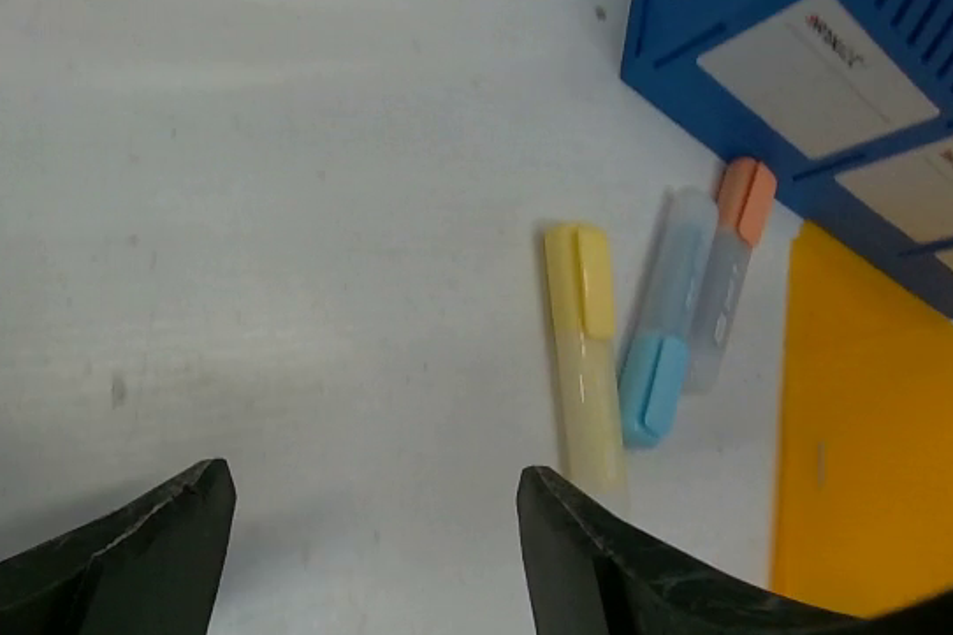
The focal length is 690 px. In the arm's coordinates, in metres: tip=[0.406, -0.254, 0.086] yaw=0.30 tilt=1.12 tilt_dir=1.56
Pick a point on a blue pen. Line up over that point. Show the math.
Blue pen: at (653, 373)
Spot straight below the gripper: (264, 485)
Offset right in the image ≈ 0.151 m
Offset up in the image ≈ 0.046 m
Image right, in the arm's axes = (cos(yaw), sin(yaw)) = (cos(0.30), sin(0.30)) = (0.955, 0.296)
Image up, in the arm's axes = (-sin(yaw), cos(yaw)) = (-0.296, 0.955)
Move = offset right × image right + offset up × image up = 0.151 × (0.955, 0.296) + 0.046 × (-0.296, 0.955) = (0.131, 0.089) m
New position = tip + move = (0.406, -0.254) + (0.131, 0.089) = (0.537, -0.165) m
Distance to move = √(0.131² + 0.089²) = 0.158 m
Already lined up (within 0.02 m)? 0.158 ≥ 0.02, so no
